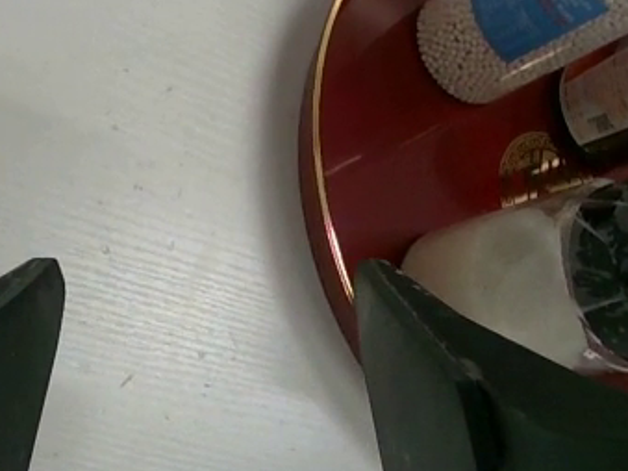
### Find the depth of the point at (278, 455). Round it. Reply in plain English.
From where the picture was taken, the point at (278, 455) is about 0.27 metres away.

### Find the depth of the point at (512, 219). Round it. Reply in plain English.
Looking through the camera, the point at (512, 219) is about 0.27 metres away.

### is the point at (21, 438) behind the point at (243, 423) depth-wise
nope

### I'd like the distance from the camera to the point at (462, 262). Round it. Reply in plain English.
In this image, the depth of the point at (462, 262) is roughly 0.27 metres.

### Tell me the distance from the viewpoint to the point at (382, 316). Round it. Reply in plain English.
Relative to the camera, the point at (382, 316) sits at a depth of 0.13 metres.

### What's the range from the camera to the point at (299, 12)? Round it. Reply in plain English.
The point at (299, 12) is at a depth of 0.31 metres.

